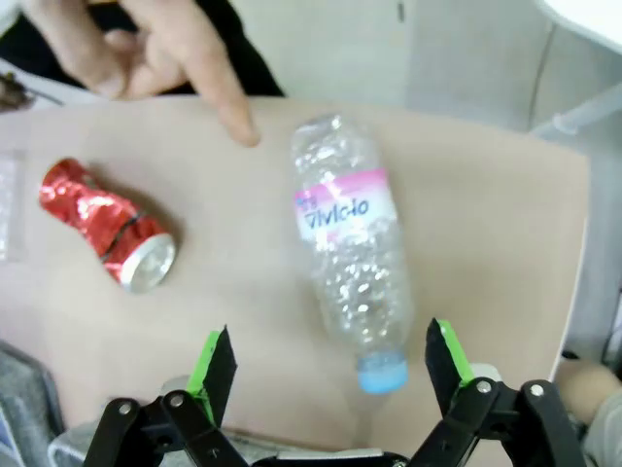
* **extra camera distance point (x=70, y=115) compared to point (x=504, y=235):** 5 centimeters
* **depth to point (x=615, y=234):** 98 centimeters
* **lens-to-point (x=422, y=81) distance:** 107 centimeters
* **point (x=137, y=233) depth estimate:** 22 centimeters
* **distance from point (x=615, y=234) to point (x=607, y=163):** 27 centimeters
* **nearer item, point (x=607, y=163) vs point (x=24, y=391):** point (x=24, y=391)
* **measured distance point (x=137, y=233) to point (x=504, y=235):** 25 centimeters
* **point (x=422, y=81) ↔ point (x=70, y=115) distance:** 108 centimeters
